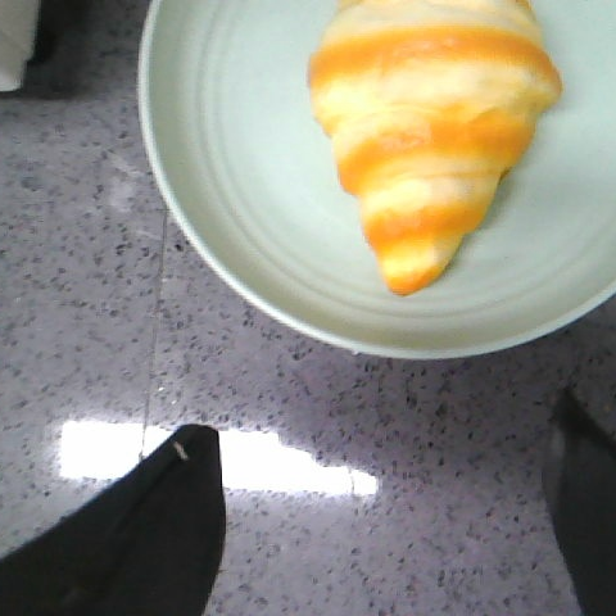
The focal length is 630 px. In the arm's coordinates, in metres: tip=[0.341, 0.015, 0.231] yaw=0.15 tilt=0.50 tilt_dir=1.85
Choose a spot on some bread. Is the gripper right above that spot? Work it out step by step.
Bread: pixel (430, 90)
Where the gripper would land: (404, 423)
Gap right in the picture ≈ 0.012 m
Gap up in the picture ≈ 0.102 m
Picture right, in the arm's axes = (cos(yaw), sin(yaw)) = (cos(0.15), sin(0.15)) = (0.989, 0.149)
Picture up, in the arm's axes = (-sin(yaw), cos(yaw)) = (-0.149, 0.989)
Move = gap right × picture right + gap up × picture up = 0.012 × (0.989, 0.149) + 0.102 × (-0.149, 0.989) = (-0.003, 0.103) m
New position = tip + move = (0.341, 0.015) + (-0.003, 0.103) = (0.338, 0.118) m
Distance to move = √((-0.003)² + 0.103²) = 0.103 m
Lined up (within 0.02 m)? 0.103 ≥ 0.02, so no
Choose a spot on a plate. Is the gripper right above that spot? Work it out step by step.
Plate: pixel (605, 185)
Where the gripper would land: (404, 423)
Gap right in the picture ≈ 0.073 m
Gap up in the picture ≈ 0.083 m
Picture right, in the arm's axes = (cos(yaw), sin(yaw)) = (cos(0.15), sin(0.15)) = (0.989, 0.149)
Picture up, in the arm's axes = (-sin(yaw), cos(yaw)) = (-0.149, 0.989)
Move = gap right × picture right + gap up × picture up = 0.073 × (0.989, 0.149) + 0.083 × (-0.149, 0.989) = (0.060, 0.093) m
New position = tip + move = (0.341, 0.015) + (0.060, 0.093) = (0.401, 0.108) m
Distance to move = √(0.060² + 0.093²) = 0.111 m
Lined up (within 0.02 m)? 0.111 ≥ 0.02, so no
